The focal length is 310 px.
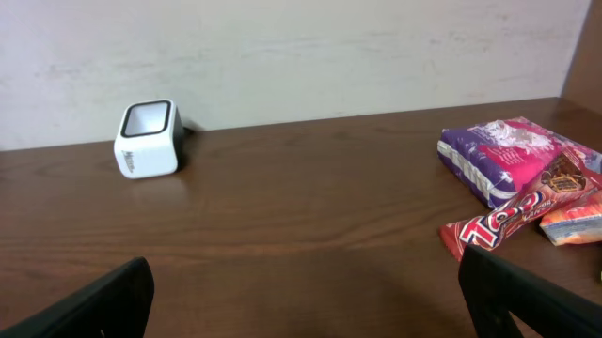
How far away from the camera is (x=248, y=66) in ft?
1.815

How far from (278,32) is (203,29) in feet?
0.420

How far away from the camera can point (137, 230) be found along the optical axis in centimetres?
37.8

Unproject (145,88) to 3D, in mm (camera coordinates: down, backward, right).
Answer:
(-148, -566, -285)

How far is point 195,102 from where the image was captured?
1.922ft

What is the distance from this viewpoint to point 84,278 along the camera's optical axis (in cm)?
31.9

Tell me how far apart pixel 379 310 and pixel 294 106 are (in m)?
0.423

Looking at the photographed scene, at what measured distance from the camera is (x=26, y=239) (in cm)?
38.0

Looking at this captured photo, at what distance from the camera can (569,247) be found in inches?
11.77

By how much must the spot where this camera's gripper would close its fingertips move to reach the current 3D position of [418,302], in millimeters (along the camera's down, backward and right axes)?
(83, -169, 104)

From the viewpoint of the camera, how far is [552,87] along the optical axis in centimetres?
60.0

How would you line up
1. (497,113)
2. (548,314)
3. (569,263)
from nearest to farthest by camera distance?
1. (548,314)
2. (569,263)
3. (497,113)

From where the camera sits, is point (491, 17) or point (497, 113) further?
point (497, 113)

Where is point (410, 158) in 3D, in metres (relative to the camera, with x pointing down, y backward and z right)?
(-0.014, -0.467, 0.172)

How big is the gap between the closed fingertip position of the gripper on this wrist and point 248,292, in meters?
0.215

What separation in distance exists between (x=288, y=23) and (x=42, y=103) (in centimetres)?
48.7

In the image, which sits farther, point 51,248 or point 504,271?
point 51,248

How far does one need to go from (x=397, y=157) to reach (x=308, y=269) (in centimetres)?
25.1

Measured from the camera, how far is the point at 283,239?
0.342 m

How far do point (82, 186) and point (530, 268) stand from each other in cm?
59.4

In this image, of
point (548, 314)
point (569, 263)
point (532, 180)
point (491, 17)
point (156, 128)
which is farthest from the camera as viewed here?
point (491, 17)

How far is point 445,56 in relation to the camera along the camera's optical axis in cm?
56.0

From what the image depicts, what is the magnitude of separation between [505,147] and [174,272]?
0.397 m

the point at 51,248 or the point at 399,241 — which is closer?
the point at 399,241

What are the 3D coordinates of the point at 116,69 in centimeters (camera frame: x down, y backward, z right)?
(-17.6, -54.6, -32.8)

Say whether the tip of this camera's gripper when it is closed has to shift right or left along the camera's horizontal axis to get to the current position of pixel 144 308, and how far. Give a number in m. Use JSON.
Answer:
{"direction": "left", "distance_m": 0.046}

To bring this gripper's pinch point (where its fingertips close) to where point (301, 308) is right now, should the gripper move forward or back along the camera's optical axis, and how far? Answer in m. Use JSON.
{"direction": "forward", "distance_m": 0.174}
